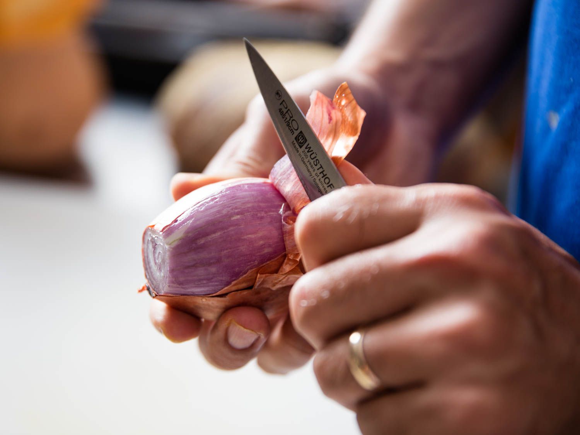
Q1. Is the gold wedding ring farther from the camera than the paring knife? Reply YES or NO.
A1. NO

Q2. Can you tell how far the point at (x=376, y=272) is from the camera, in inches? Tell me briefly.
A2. 11.2 inches or so.

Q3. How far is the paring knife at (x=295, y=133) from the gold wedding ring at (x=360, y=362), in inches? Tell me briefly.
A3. Roughly 4.2 inches in a straight line.

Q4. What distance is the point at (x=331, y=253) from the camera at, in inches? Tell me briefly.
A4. Looks like 11.8 inches.

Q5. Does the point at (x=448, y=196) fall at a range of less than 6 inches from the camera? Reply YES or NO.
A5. NO

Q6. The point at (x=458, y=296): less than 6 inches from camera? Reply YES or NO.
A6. NO

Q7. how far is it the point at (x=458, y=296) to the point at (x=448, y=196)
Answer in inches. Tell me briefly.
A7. Roughly 1.4 inches in a straight line.

